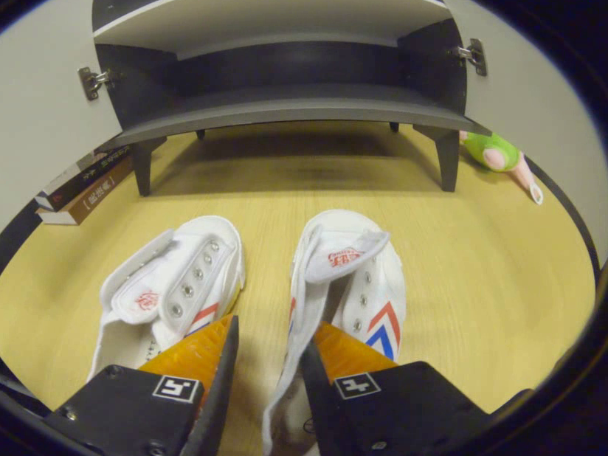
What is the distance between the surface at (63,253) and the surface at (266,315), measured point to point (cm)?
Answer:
32.6 cm
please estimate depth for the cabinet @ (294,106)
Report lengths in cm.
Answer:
20.6 cm
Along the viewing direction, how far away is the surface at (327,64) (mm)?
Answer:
362 mm
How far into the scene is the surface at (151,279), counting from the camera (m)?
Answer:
0.125 m
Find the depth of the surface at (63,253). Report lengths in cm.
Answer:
21.0 cm
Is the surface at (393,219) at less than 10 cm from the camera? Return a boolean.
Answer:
false
